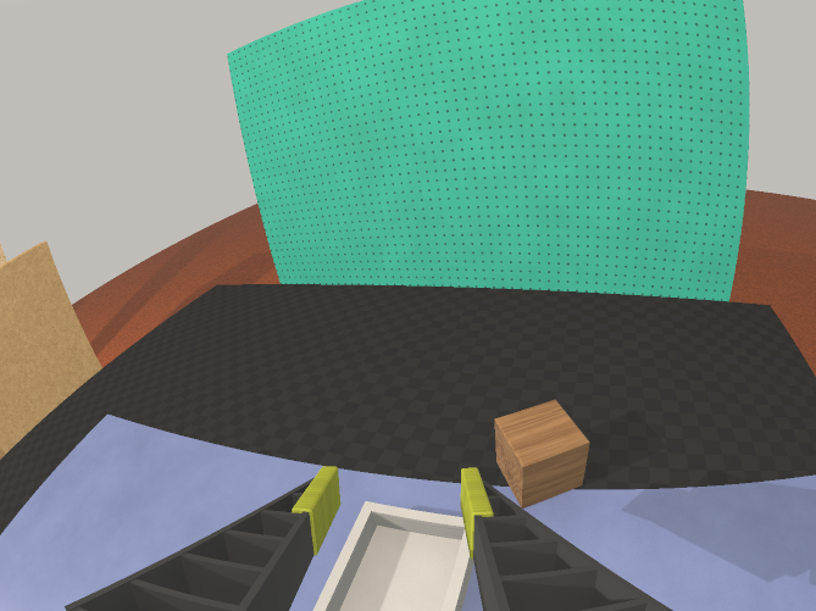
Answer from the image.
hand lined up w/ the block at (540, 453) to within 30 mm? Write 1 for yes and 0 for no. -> 0
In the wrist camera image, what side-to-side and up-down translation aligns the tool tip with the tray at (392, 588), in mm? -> Left by 8 mm, down by 73 mm
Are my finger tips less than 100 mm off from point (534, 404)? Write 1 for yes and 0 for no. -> 0
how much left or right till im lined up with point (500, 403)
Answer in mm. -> Right by 62 mm
